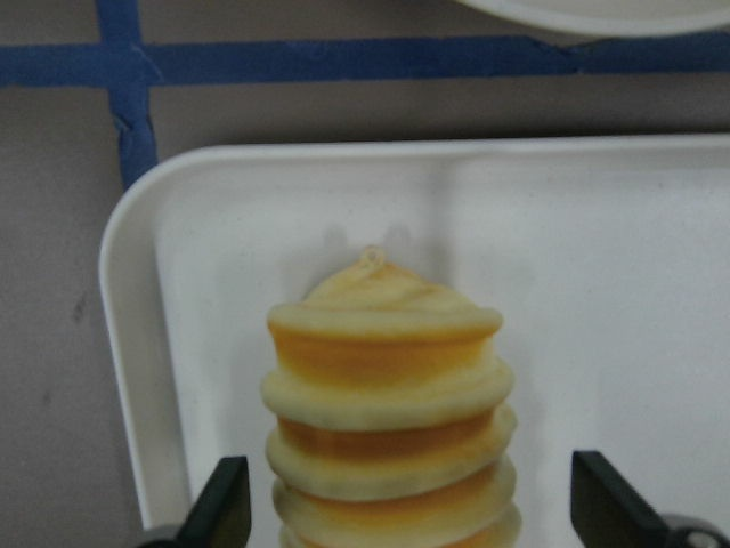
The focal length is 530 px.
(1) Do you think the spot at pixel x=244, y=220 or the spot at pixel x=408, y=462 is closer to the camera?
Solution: the spot at pixel x=408, y=462
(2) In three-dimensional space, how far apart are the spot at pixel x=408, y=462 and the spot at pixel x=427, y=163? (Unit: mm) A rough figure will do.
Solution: 74 mm
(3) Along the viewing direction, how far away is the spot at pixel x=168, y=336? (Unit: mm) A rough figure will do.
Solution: 150 mm
